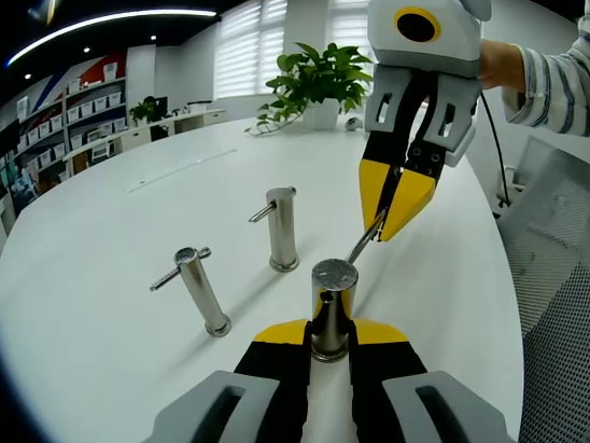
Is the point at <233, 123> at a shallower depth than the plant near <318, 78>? nope
